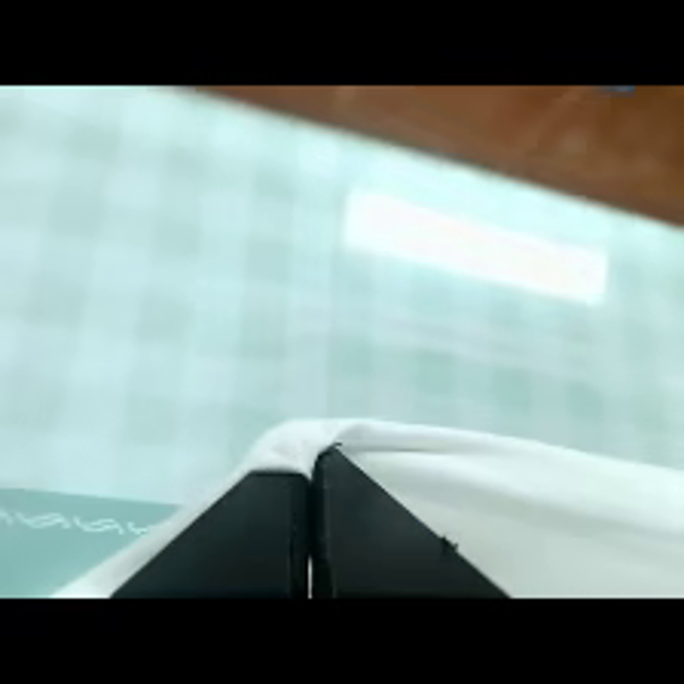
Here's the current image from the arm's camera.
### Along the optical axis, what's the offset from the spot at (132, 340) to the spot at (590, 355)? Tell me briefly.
The front-to-back separation from the spot at (132, 340) back to the spot at (590, 355) is 6 inches.

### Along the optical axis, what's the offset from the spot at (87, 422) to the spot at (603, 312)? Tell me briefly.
The front-to-back separation from the spot at (87, 422) back to the spot at (603, 312) is 8 inches.

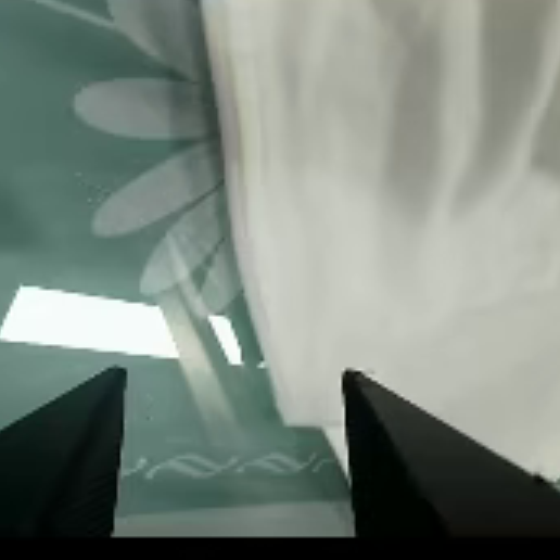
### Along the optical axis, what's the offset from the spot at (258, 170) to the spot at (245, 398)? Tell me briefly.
The front-to-back separation from the spot at (258, 170) back to the spot at (245, 398) is 2 inches.

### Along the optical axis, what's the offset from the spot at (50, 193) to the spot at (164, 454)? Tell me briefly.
The front-to-back separation from the spot at (50, 193) back to the spot at (164, 454) is 3 inches.

